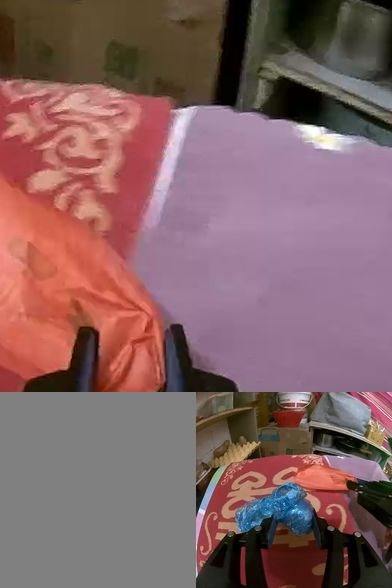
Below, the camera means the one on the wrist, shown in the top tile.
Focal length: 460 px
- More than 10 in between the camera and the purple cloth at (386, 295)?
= no
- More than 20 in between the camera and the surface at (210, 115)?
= no
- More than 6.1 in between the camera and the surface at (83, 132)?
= yes
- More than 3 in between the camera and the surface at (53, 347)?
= yes
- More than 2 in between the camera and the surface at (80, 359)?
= yes
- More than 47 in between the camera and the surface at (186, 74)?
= no
